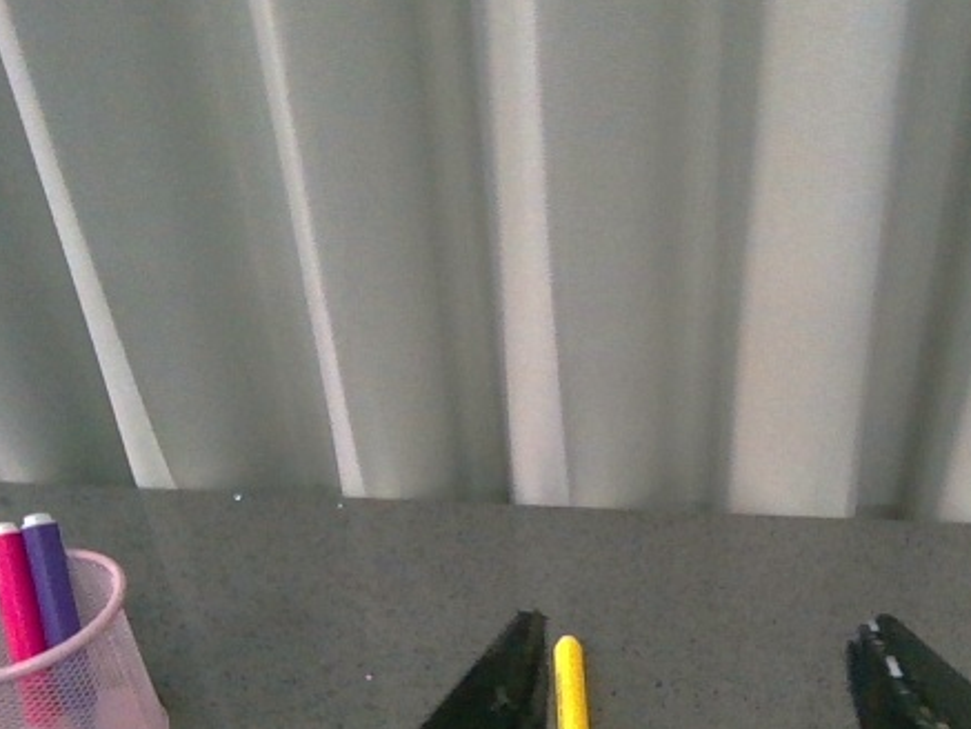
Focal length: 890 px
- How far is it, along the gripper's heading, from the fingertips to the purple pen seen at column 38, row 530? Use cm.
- 25.8 cm
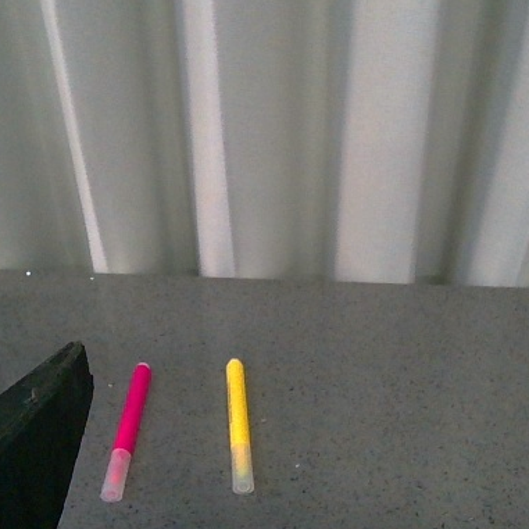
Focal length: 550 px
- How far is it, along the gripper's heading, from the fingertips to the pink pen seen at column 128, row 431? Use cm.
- 22.9 cm
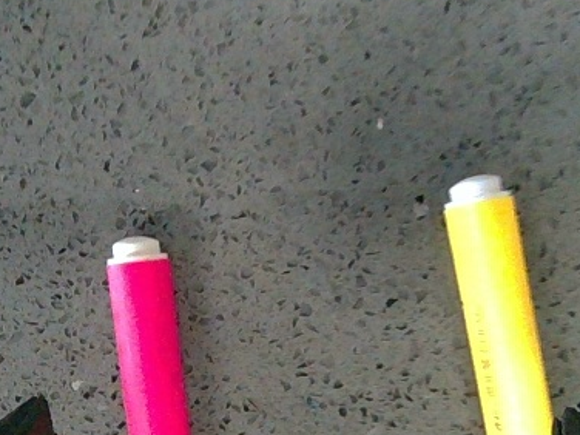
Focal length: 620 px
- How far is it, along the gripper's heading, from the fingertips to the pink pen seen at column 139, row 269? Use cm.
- 5.4 cm
